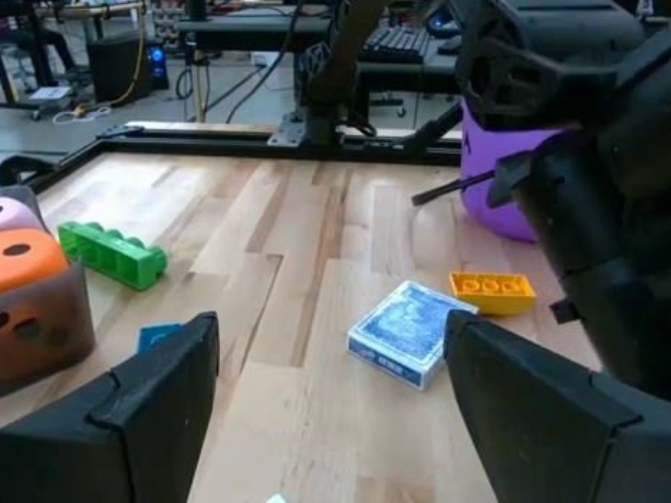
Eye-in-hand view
> Which would survive longer if the image were gradually cropped from the right: the long green brick located at <111, 255> or the blue tile located at <405, 331>?
the long green brick
> If the orange die located at <0, 279> were moved to exactly where the long green brick located at <111, 255> is, would it look smaller in the photo?
yes
> If I exchange the positions of the long green brick located at <111, 255> and the orange brick located at <490, 286>, which way does the long green brick located at <111, 255> travel in this photo, right or left?
right
> Relative to the orange brick located at <490, 286>, is a rightward gripper move in the camera view a move toward or away from it?
toward
> Which way does the orange die located at <0, 279> travel if it's shoved inward, toward the photo's middle, right or left?
right
> Sliding the orange die located at <0, 279> straight sideways out of the frame, which way is the longer trip, left or right?
right
